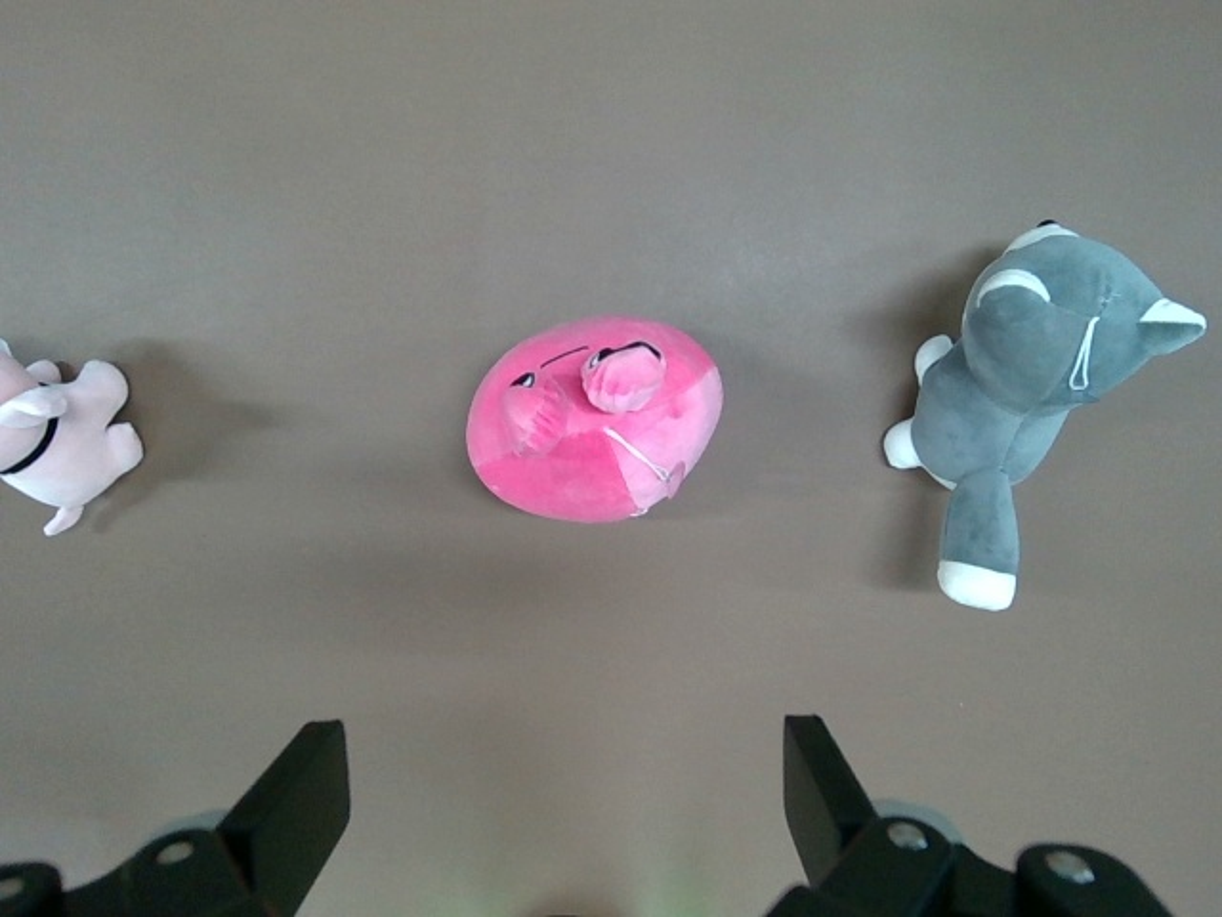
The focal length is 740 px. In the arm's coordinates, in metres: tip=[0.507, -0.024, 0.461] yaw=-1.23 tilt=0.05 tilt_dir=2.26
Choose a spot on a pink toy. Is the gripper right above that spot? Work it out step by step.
Pink toy: pixel (592, 419)
Where the gripper would land: (617, 483)
Error right in the image: about -0.014 m
Error up in the image: about 0.045 m
Image right, in the arm's axes = (cos(yaw), sin(yaw)) = (cos(-1.23), sin(-1.23)) = (0.334, -0.942)
Image up, in the arm's axes = (-sin(yaw), cos(yaw)) = (0.942, 0.334)
Move = error right * image right + error up * image up = -0.014 * (0.334, -0.942) + 0.045 * (0.942, 0.334) = (0.038, 0.028) m
Target = tip + move = (0.507, -0.024) + (0.038, 0.028) = (0.545, 0.004) m
Distance to move = sqrt(0.038^2 + 0.028^2) = 0.047 m
Lined up (within 0.02 m)? 0.047 >= 0.02, so no
